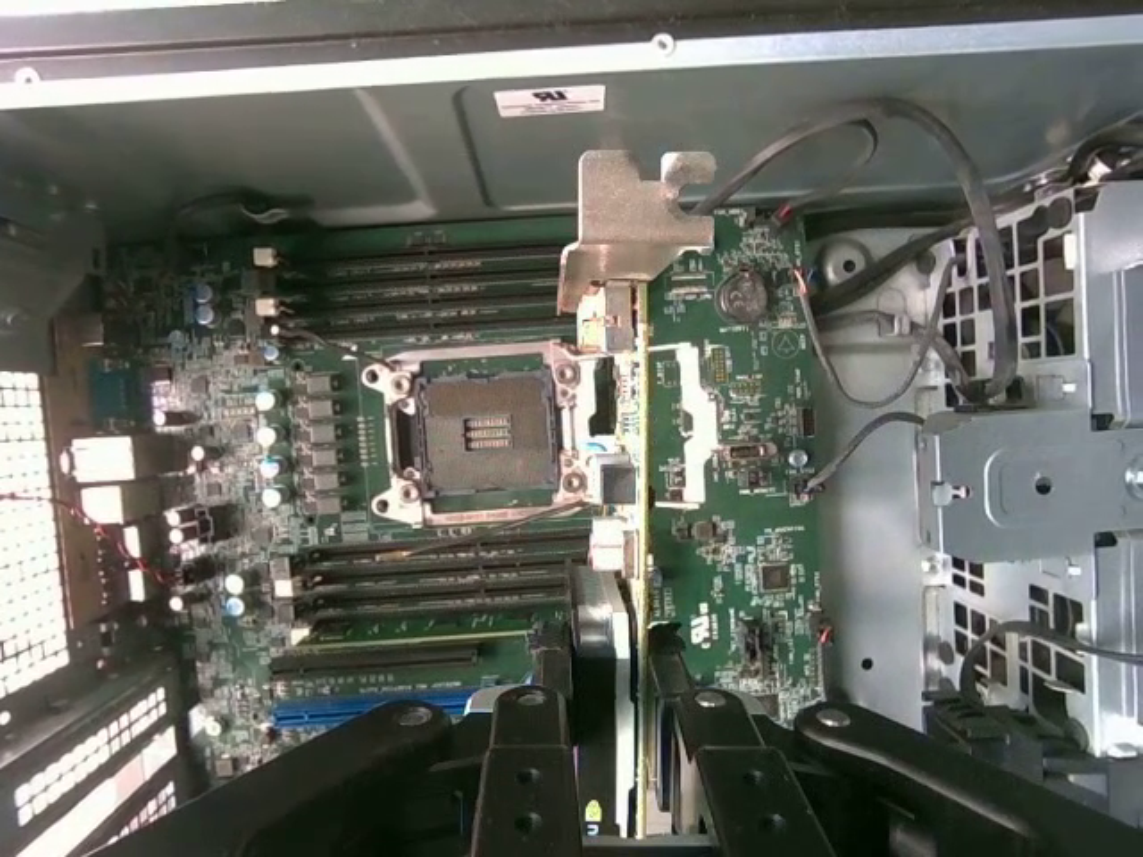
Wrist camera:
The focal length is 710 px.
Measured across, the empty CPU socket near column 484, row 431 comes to 8.5 centimetres.
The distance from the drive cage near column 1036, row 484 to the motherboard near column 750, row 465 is 10.7 centimetres.
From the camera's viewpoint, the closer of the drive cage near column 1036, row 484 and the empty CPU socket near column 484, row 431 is the drive cage.
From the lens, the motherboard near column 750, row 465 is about 30.7 centimetres away.
